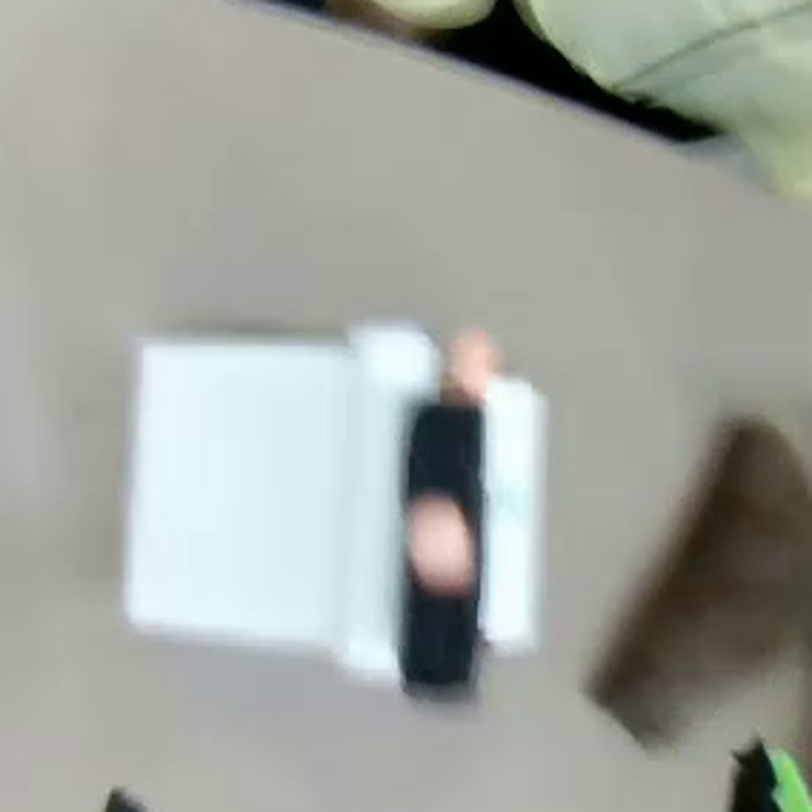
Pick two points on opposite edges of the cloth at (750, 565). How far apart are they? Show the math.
Physical span ~ 17.1 cm
Edges: (656, 744), (804, 463)
Apparent span = sqrt((804 - 656)**2 + (744 - 463)**2) = 318 px
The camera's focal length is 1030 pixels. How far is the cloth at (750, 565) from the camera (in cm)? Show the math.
Distance from the camera = focal length * physical span / apparent span = 1030 * 17.1 / 318 = 55.4 cm
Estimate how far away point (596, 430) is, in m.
0.49
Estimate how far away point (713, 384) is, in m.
0.53
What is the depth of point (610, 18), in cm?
50.7
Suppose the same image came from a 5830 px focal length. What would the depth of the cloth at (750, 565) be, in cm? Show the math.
Distance from the camera = focal length * physical span / apparent span = 5830 * 17.1 / 318 = 313.5 cm
